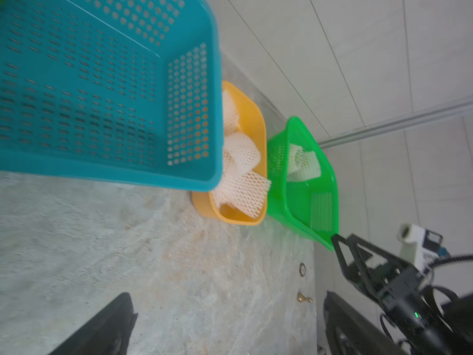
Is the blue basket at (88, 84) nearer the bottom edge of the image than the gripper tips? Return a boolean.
False.
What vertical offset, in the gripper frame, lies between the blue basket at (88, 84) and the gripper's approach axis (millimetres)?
82 mm up.
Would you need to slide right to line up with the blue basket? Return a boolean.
False
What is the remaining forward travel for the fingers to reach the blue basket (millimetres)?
~213 mm.
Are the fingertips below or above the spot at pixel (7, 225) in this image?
Below.
